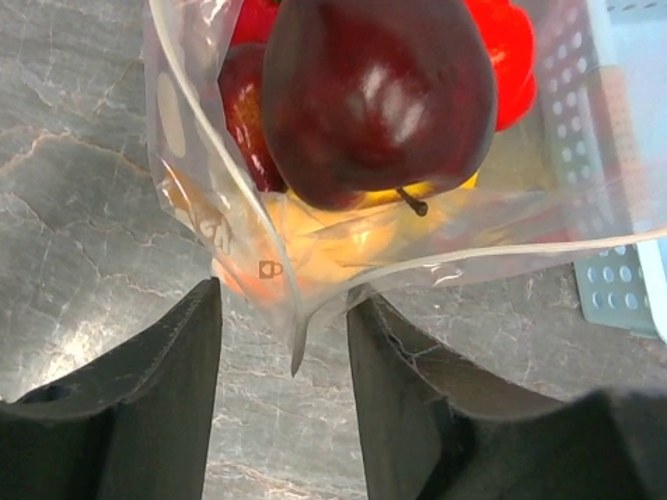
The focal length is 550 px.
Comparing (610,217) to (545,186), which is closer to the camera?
(610,217)

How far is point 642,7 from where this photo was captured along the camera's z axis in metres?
0.352

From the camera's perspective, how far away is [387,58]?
5.87 inches

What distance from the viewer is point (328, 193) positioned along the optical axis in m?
0.171

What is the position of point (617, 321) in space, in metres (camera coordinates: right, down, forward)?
(0.157, 0.039, 0.318)

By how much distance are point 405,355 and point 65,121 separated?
0.294 m

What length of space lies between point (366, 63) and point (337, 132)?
0.81 inches

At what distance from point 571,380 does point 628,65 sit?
0.688 feet

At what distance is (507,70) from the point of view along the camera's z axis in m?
0.213

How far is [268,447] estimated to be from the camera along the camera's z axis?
1.042 feet

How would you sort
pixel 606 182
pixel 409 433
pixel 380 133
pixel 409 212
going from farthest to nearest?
pixel 606 182
pixel 409 212
pixel 380 133
pixel 409 433

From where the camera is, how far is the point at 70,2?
0.319m

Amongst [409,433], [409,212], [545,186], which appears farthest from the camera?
[545,186]

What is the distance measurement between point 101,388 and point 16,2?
33.6 centimetres

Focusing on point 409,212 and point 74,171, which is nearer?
point 409,212

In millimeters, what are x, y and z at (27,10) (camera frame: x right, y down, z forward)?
(-188, -148, 314)

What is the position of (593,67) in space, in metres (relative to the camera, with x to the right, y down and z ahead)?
(0.134, -0.095, 0.289)

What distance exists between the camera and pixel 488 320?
34.5 centimetres

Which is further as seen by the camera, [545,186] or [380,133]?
[545,186]

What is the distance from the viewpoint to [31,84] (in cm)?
31.1

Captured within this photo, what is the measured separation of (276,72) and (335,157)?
0.122 feet

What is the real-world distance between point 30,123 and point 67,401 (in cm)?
29.8

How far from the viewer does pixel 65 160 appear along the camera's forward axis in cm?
31.1
